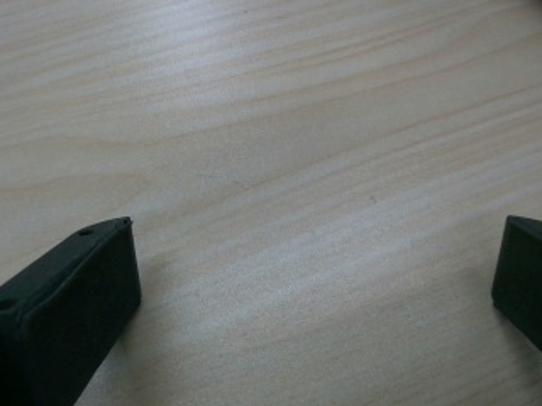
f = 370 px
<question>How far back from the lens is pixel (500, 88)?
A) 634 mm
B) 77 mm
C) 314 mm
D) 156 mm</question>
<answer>D</answer>
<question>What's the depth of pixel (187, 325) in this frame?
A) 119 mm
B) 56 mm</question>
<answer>A</answer>
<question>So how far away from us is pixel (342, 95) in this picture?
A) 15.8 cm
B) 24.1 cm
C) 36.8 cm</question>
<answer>A</answer>
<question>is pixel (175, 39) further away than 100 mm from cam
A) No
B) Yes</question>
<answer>B</answer>
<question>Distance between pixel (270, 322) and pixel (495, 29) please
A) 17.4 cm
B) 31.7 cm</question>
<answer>A</answer>
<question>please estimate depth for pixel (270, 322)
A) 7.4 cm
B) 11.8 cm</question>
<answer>B</answer>
